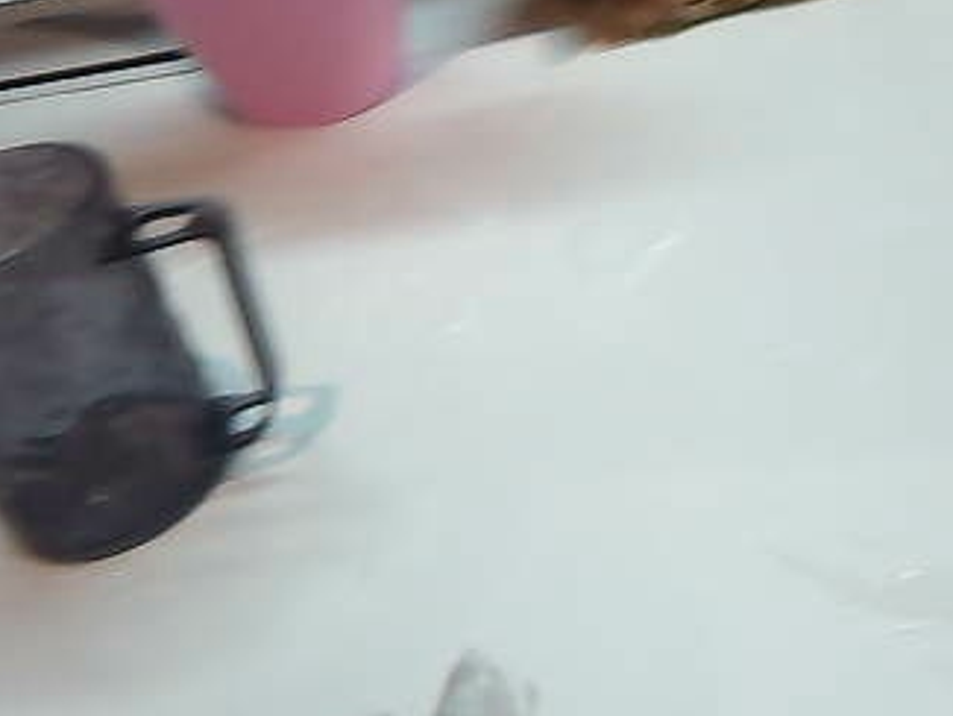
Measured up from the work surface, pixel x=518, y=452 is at 0 millimetres.
